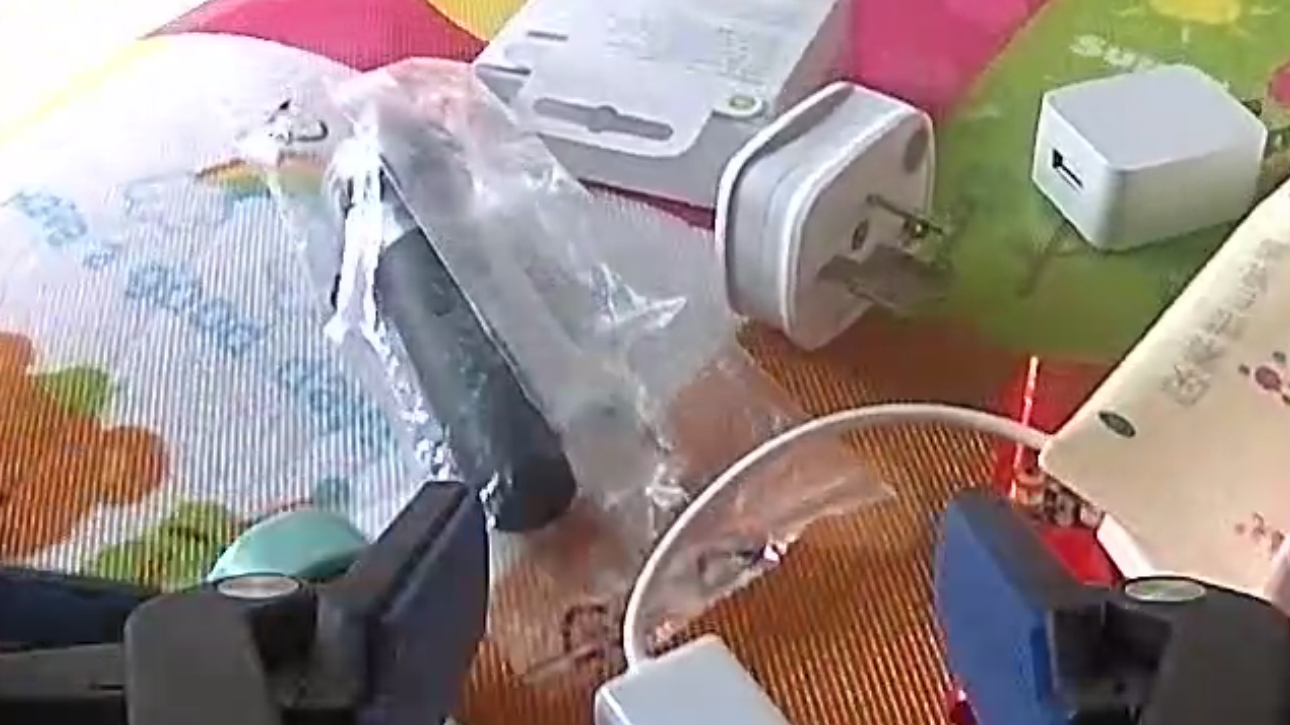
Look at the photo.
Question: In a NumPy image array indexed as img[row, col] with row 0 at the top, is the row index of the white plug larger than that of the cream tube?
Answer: no

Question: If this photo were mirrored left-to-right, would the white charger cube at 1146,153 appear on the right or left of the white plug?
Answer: left

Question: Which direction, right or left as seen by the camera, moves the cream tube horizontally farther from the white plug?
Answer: right

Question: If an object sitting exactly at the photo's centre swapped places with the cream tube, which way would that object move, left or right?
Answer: right

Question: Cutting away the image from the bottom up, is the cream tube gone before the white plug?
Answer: yes

